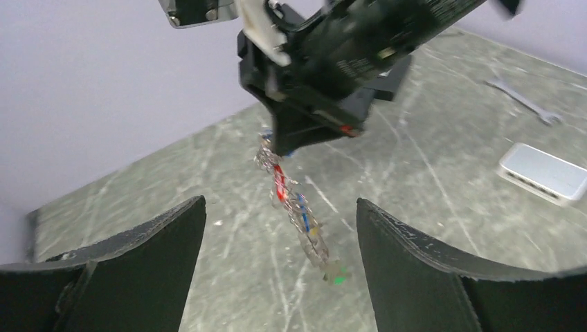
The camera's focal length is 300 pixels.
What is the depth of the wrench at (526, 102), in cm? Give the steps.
Actual span ≈ 15.9 cm
Edge pixels: (488, 79), (557, 122)
Span in the image = √((557 - 488)² + (122 - 79)²) = 81 px
Distance from the camera = focal length · actual span / span in the image = 300 · 15.9 / 81 = 58.9 cm
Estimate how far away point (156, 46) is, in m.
0.563
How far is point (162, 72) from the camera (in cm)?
59.7
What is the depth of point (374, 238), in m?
0.115
